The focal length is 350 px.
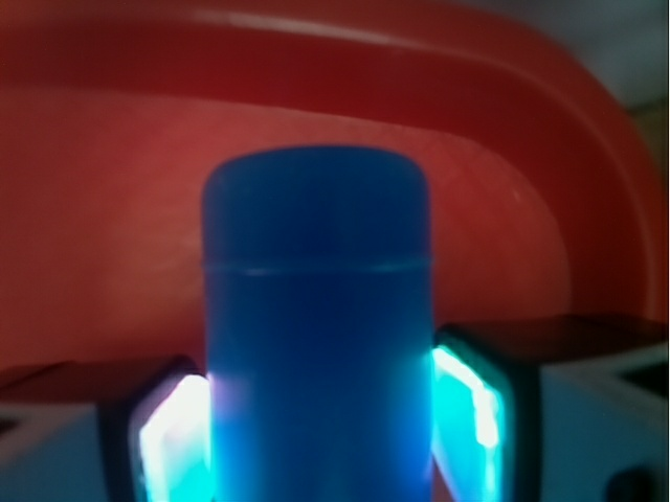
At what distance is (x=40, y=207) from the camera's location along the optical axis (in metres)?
0.077

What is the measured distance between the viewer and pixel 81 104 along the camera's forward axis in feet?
0.254

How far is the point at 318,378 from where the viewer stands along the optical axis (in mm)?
62

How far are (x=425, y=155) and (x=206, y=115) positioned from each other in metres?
0.054

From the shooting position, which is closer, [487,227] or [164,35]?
[164,35]

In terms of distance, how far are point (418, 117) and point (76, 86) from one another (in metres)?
0.082

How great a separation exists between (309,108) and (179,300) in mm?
55

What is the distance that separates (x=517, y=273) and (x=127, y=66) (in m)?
0.107

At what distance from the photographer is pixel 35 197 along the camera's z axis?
0.077m

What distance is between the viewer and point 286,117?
0.082 meters

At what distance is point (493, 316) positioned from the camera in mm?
89

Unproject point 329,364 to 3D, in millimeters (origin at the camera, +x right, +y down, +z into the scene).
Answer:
(2, 19, 62)

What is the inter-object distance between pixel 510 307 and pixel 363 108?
6.3 cm

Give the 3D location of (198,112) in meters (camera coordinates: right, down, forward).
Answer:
(-0.028, -0.034, 0.080)

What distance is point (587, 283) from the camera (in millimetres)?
87

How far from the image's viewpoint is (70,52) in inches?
2.75

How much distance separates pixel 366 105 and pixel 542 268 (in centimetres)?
6.3

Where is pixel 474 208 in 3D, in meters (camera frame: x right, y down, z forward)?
(0.040, -0.012, 0.087)

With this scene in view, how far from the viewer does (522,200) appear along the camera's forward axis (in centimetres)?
8.8
